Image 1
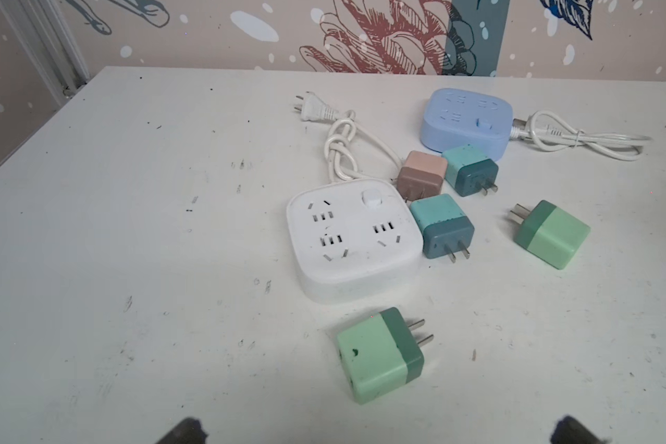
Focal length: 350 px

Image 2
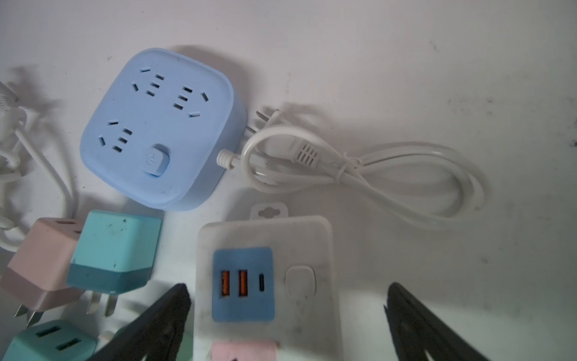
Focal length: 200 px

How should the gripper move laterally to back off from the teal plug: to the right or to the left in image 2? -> Right
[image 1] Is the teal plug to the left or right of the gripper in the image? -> Right
